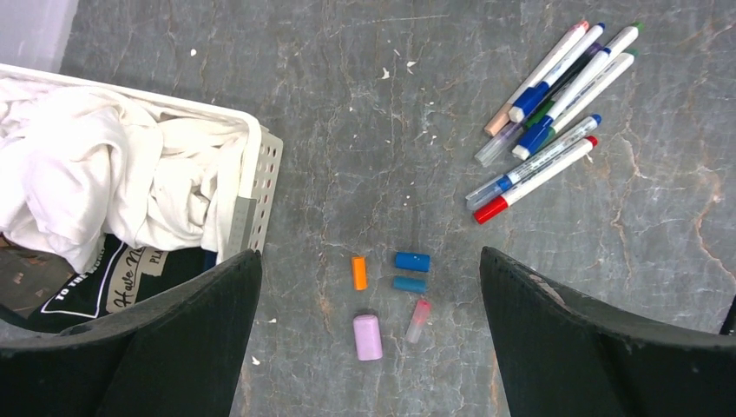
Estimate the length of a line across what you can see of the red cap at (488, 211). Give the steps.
True size: about 3.0 cm
Edges: (476, 219), (505, 200)
Size in the image = sqrt((505 - 476)^2 + (219 - 200)^2) = 35 px
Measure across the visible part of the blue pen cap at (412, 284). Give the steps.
True size: about 3.0 cm
Edges: (393, 281), (425, 287)
Size in the image = sqrt((425 - 393)^2 + (287 - 281)^2) = 33 px
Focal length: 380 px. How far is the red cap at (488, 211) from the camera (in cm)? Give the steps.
Distance = focal length * true size / size in the image = 380 * 3.0 / 35 = 32.6 cm
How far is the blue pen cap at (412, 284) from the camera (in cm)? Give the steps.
Distance = focal length * true size / size in the image = 380 * 3.0 / 33 = 34.5 cm
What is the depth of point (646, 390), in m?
0.059
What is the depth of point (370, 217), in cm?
36.1
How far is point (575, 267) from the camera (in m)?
0.334
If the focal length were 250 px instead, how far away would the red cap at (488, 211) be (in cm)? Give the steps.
Distance = focal length * true size / size in the image = 250 * 3.0 / 35 = 21.4 cm
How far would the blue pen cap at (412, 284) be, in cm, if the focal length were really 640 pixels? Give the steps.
Distance = focal length * true size / size in the image = 640 * 3.0 / 33 = 58.2 cm
